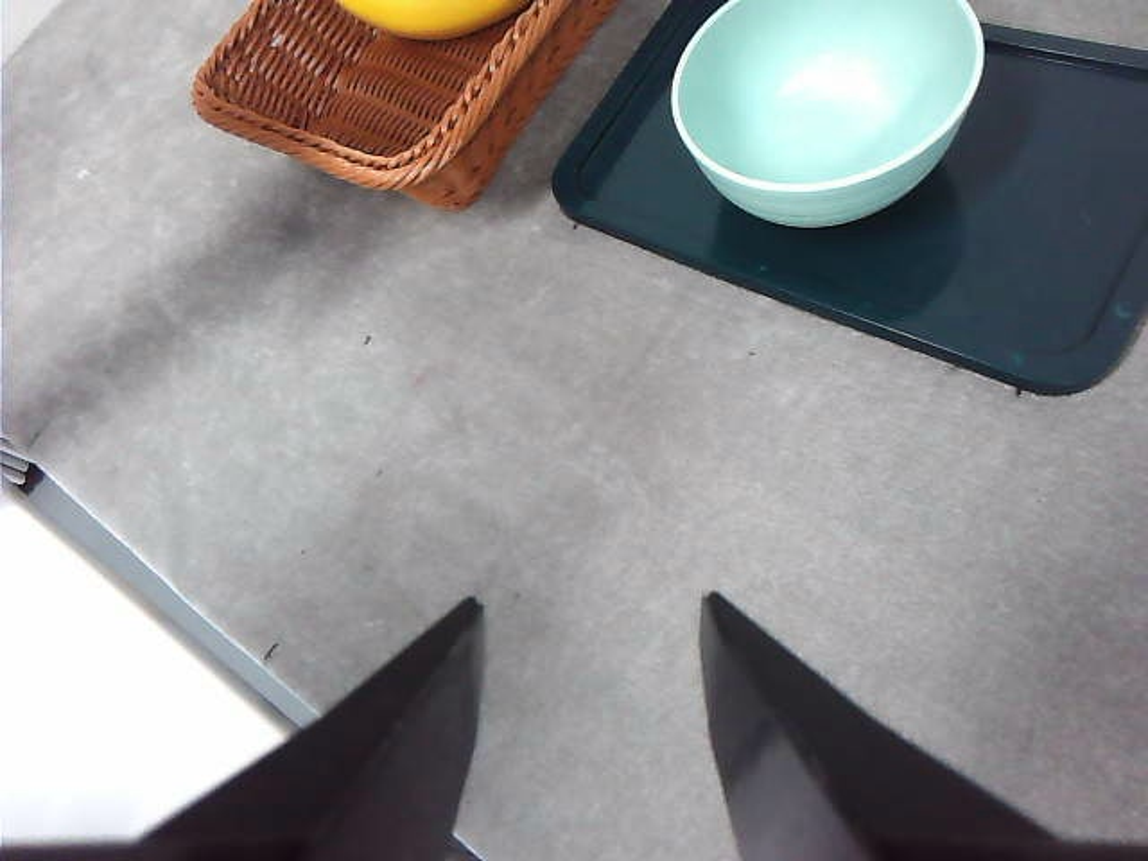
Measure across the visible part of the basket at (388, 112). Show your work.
Real size: about 18.4 cm
Edges: (196, 104), (539, 104)
Size in pixels = 539 - 196 = 343 px
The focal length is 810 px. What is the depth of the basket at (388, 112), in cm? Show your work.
Distance = focal length * real size / size in pixels = 810 * 18.4 / 343 = 43.5 cm
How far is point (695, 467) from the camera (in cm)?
33.6
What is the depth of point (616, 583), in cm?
32.6
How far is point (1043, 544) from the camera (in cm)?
28.6
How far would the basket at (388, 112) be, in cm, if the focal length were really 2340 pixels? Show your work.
Distance = focal length * real size / size in pixels = 2340 * 18.4 / 343 = 125.5 cm
